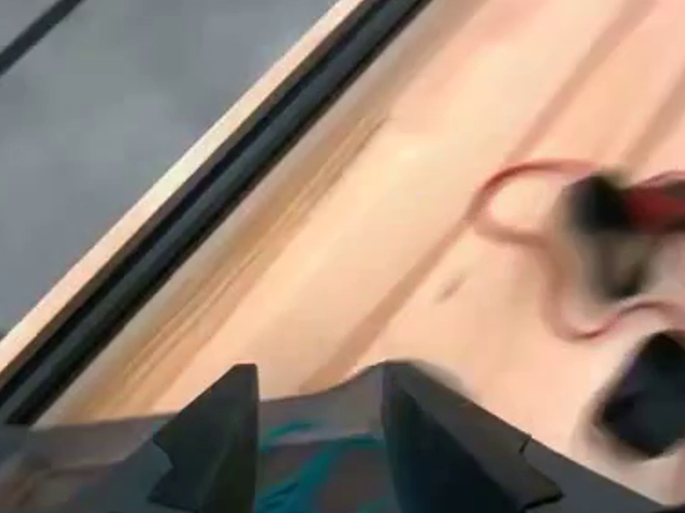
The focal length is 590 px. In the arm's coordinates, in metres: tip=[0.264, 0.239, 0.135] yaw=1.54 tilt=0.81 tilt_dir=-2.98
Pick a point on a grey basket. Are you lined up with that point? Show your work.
Grey basket: pixel (306, 504)
Where the gripper would land if lowered vertically: (370, 485)
Error right in the image ~ -0.025 m
Error up in the image ~ -0.007 m
Image right, in the arm's axes = (cos(yaw), sin(yaw)) = (cos(1.54), sin(1.54)) = (0.031, 1.000)
Image up, in the arm's axes = (-sin(yaw), cos(yaw)) = (-1.000, 0.031)
Move = error right * image right + error up * image up = -0.025 * (0.031, 1.000) + (-0.007) * (-1.000, 0.031) = (0.006, -0.025) m
New position = tip + move = (0.264, 0.239) + (0.006, -0.025) = (0.270, 0.214) m
Distance to move = sqrt(0.006**2 + (-0.025)**2) = 0.026 m
Lined up (within 0.02 m)? 0.026 >= 0.02, so no
